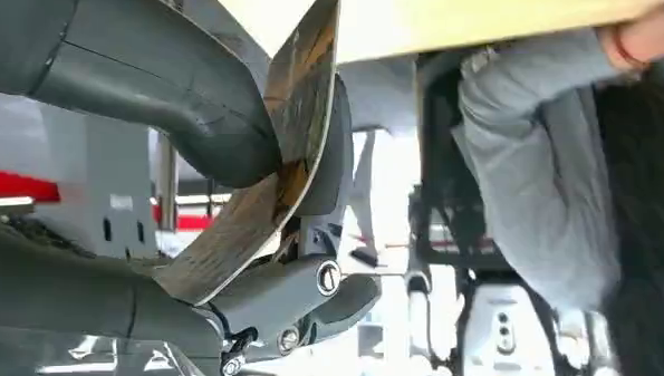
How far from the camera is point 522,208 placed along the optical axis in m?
0.662

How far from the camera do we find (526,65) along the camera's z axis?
0.590m

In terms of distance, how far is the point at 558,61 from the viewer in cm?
57.0

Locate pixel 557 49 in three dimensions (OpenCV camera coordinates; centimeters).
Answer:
(25.1, -15.6, 56.7)

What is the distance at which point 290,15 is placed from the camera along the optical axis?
467 mm

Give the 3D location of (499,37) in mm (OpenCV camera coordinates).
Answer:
(181, -165, 544)

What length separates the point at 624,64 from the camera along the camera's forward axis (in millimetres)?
549

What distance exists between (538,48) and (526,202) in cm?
19.8

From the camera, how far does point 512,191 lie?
665 millimetres

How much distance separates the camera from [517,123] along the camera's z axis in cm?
64.3

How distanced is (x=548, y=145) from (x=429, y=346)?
130.3 cm

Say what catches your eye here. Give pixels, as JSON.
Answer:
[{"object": "card", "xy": [305, 119]}]

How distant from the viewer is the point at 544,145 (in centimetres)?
65.7

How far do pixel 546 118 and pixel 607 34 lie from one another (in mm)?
147
